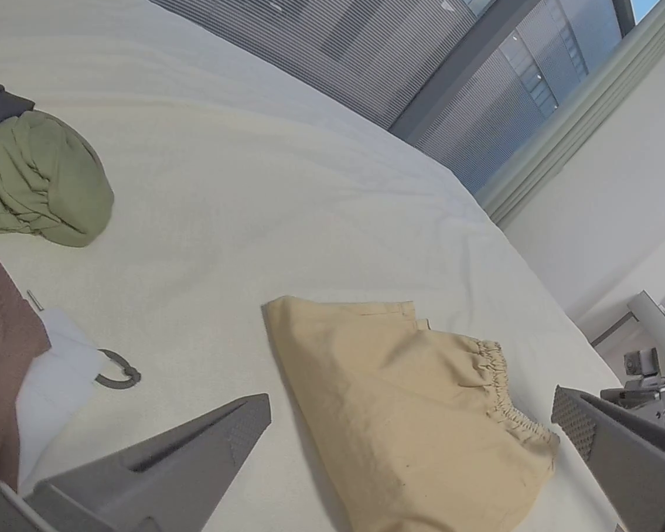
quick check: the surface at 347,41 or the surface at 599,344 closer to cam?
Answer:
the surface at 347,41
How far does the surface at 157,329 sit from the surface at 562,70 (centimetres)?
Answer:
~216.8 cm
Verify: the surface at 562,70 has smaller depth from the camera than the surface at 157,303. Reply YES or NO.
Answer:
NO
